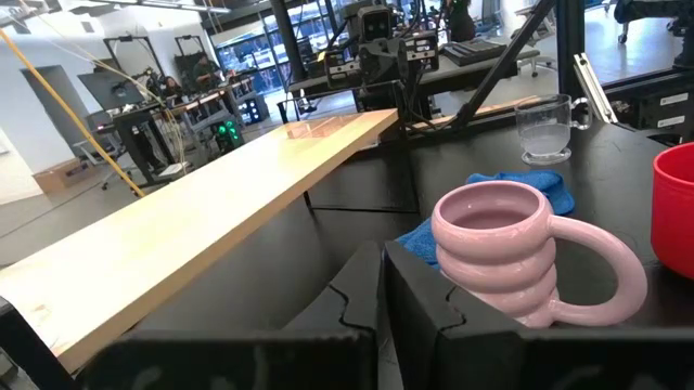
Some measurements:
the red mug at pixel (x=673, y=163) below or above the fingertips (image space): above
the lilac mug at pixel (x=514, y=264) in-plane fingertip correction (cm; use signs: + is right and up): 10.0, -6.6
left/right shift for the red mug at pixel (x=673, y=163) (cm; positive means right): 25.5
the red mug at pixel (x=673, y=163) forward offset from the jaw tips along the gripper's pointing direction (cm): 18.2
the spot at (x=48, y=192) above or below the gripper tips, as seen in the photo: above
